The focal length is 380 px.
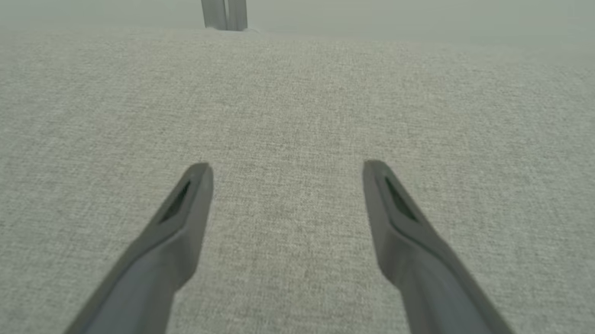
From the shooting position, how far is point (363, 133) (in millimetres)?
210

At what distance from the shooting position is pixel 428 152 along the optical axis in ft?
0.66

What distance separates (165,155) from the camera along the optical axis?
0.19 metres

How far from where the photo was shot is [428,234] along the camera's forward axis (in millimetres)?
84

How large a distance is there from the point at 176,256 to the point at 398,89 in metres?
0.20

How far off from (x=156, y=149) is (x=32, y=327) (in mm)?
95

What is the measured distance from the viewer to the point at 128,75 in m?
0.25

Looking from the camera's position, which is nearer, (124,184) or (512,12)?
(124,184)

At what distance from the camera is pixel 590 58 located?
11.76 inches

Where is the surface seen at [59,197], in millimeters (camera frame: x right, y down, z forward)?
(-110, 15, 168)

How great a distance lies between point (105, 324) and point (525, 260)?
156mm

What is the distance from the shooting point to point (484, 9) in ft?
1.86

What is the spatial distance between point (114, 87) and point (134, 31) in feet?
0.34

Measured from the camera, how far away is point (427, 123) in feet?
0.72

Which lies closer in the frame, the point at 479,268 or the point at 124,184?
the point at 479,268

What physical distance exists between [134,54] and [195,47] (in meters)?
0.05

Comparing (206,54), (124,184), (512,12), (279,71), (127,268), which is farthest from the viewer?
(512,12)

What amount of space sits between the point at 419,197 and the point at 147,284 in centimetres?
13.8

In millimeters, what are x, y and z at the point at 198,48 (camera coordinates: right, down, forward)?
(-78, -94, 290)

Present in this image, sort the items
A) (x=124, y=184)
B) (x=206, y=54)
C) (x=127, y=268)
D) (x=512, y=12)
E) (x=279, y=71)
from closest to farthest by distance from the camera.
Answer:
(x=127, y=268)
(x=124, y=184)
(x=279, y=71)
(x=206, y=54)
(x=512, y=12)

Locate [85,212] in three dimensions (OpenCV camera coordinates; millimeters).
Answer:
(-94, 20, 163)

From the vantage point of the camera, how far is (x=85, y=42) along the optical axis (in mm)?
293

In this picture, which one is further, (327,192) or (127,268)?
(327,192)
